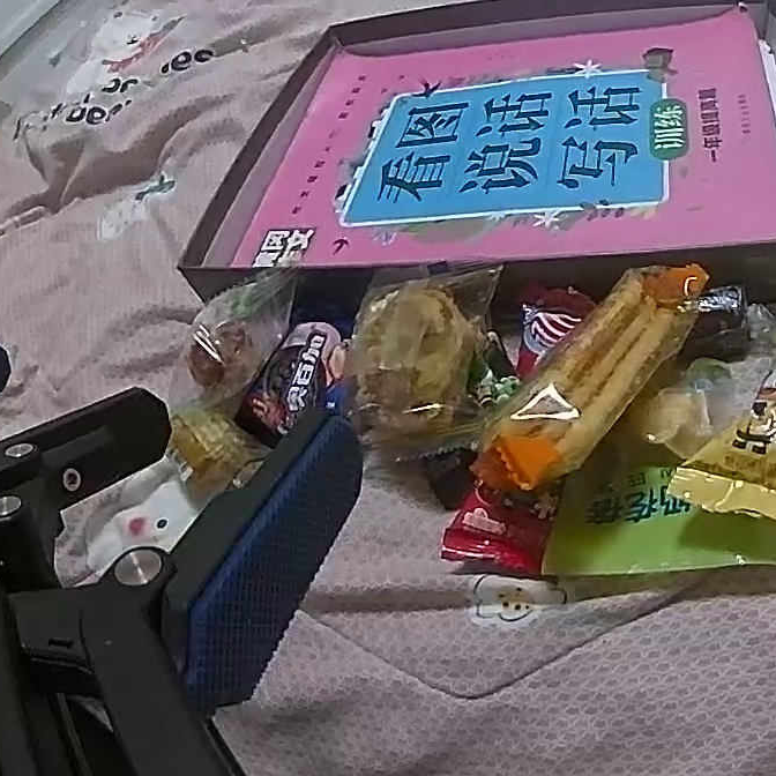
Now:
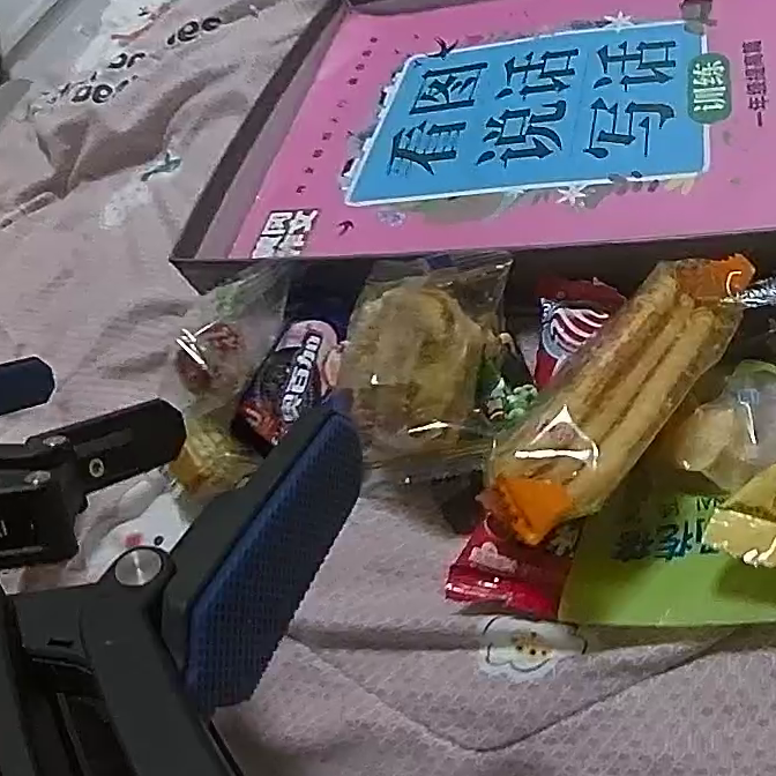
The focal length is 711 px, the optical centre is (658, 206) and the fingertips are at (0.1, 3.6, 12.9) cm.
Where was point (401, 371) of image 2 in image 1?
[405, 358]
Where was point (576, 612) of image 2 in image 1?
[557, 566]
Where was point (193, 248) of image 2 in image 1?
[199, 258]
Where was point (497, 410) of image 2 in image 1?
[486, 396]
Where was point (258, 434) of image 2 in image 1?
[263, 424]
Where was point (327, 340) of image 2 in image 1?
[331, 338]
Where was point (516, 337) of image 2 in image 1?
[501, 338]
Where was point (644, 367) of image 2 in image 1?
[617, 352]
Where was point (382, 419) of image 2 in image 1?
[387, 402]
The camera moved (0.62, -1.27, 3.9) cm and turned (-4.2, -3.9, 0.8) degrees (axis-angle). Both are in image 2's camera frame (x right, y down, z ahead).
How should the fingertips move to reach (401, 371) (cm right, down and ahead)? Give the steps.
In image 1: (405, 358)
Lens distortion: significant, but it mostly cancels in the depth
Without the rotation = (405, 358) rotated by (4.2, 3.9, -0.8) degrees = (463, 305)
Shift in y = 305 - 371 = -66 px
Pixels from centre = 305 - 206 = 99 px
Depth = (focal length * move down - pixels from centre * move ahead) / shift = (711 * (-1.27) - 99 * 3.9) / (-66) = (-902.97 - 386.1) / (-66) = -1289.07 / (-66) = 19.5 cm
Right of the camera ~ -7.6 cm
Down from the camera ~ 4.8 cm
From the fingertips = (right, down, depth) - fingertips = (-7.6, 4.8, 19.5) - (0.1, 3.6, 12.9) = (-7.7, 1.2, 6.6) cm
Between the fingers? no
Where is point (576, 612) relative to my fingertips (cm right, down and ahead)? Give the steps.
In image 1: (557, 566)
Lens distortion: too large to triangulate
Depth ~ 17.0 cm
Right of the camera ~ -2.2 cm
Down from the camera ~ 11.0 cm
From the fingertips = (right, down, depth) - fingertips = (-2.2, 11.0, 17.0) - (0.1, 3.6, 12.9) = (-2.3, 7.4, 4.1) cm
Between the fingers? no
